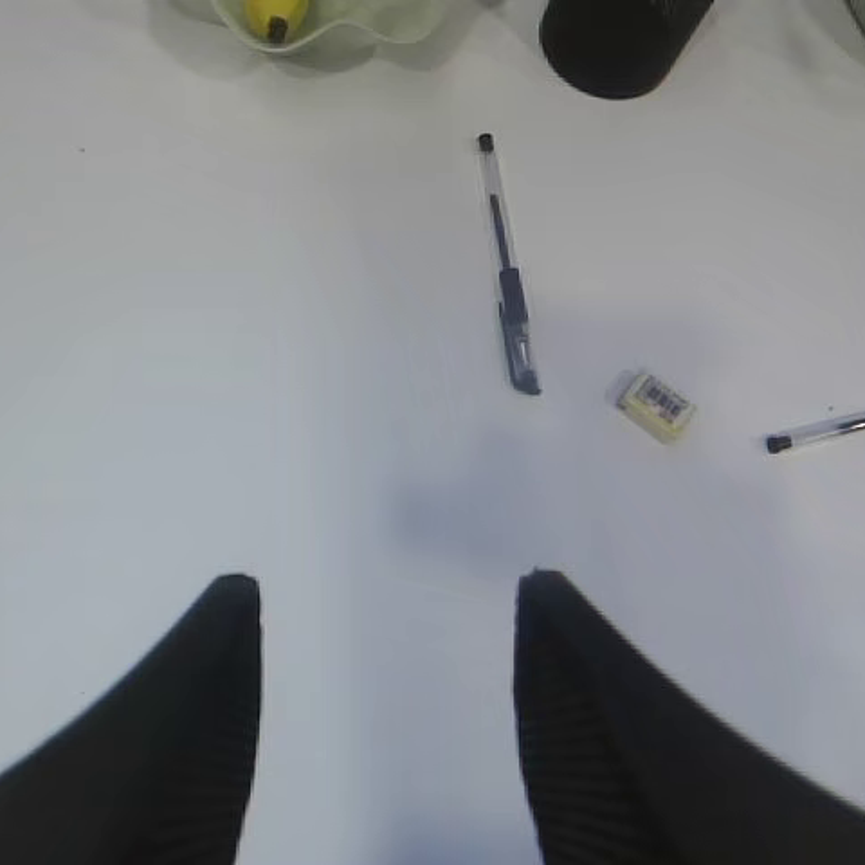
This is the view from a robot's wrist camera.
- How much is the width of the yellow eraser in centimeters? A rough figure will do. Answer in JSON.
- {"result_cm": 3}
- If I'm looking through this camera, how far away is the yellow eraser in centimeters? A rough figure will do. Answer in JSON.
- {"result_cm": 43}
